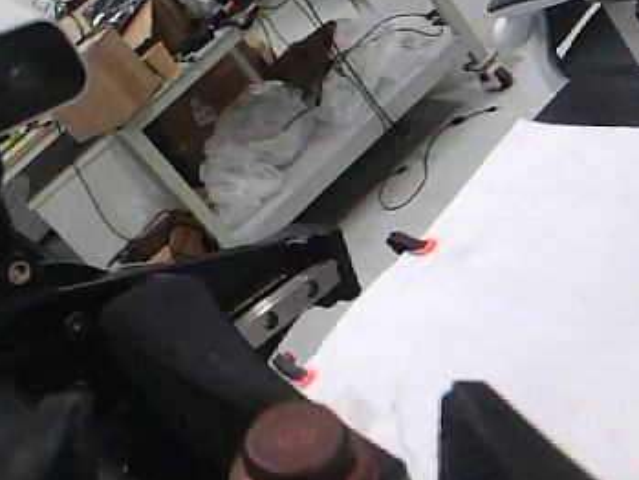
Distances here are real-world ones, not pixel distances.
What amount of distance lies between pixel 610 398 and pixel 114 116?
6.076ft

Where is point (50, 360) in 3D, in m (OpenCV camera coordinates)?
(-0.067, 0.030, 0.221)

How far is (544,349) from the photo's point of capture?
621mm

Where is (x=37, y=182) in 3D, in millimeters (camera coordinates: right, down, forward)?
(-809, -165, 2530)

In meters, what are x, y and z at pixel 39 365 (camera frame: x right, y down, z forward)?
(-0.069, 0.031, 0.220)

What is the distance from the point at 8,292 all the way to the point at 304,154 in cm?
242.7

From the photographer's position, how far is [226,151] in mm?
2598

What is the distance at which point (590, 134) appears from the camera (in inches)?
30.28

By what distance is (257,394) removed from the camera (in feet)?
0.581

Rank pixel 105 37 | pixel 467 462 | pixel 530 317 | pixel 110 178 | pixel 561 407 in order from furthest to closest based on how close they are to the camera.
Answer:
pixel 110 178 > pixel 105 37 > pixel 530 317 > pixel 561 407 > pixel 467 462

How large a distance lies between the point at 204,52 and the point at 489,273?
1712mm

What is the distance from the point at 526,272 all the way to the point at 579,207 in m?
0.068

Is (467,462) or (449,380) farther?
(449,380)

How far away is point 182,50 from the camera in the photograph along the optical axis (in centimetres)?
233.3

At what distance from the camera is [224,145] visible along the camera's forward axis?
2603mm

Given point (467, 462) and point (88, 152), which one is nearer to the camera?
point (467, 462)

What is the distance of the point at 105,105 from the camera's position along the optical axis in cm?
221.6

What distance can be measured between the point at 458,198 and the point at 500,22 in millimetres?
703

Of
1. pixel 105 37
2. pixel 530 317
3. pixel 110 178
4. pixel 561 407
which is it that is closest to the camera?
pixel 561 407

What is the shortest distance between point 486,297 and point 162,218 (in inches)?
75.27

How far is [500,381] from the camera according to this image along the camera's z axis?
24.55 inches

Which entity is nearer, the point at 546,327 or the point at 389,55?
the point at 546,327

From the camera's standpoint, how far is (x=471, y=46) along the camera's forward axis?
2.604 m
